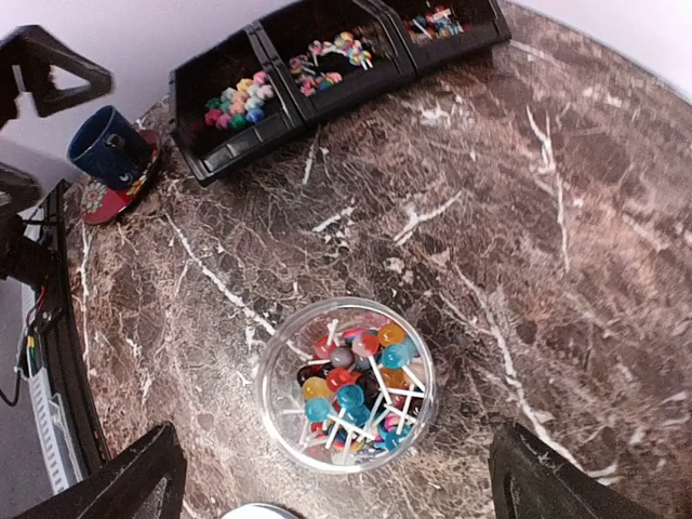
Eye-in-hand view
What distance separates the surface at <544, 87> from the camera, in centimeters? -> about 30.9 cm
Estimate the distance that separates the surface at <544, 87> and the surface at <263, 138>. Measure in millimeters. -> about 291 mm
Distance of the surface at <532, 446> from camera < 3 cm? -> no
